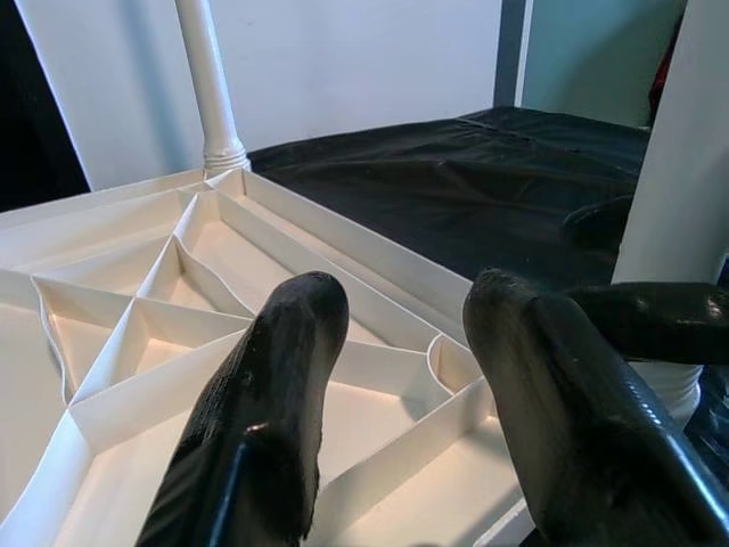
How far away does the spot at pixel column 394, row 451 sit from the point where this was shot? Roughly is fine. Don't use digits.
seventeen centimetres
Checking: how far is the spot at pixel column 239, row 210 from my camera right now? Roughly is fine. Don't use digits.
forty-one centimetres
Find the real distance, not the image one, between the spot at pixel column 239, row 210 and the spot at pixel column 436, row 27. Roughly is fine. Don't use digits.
sixty-one centimetres
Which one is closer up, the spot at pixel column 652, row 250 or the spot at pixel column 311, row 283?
the spot at pixel column 311, row 283
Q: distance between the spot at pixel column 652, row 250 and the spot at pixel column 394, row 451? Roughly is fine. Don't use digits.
thirteen centimetres
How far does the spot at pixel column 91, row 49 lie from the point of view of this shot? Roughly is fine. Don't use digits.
fifty-eight centimetres
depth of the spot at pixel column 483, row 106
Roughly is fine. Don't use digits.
ninety-two centimetres
